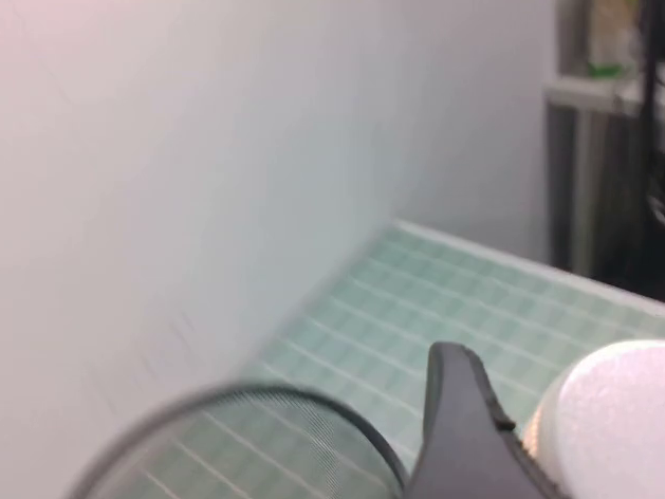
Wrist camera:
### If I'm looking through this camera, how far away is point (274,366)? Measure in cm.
82.7 centimetres

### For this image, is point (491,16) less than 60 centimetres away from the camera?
no

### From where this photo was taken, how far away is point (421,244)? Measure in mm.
961 millimetres

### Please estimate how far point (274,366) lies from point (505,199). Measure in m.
0.675 metres

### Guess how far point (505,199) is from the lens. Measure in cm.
128.8 centimetres

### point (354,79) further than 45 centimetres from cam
yes

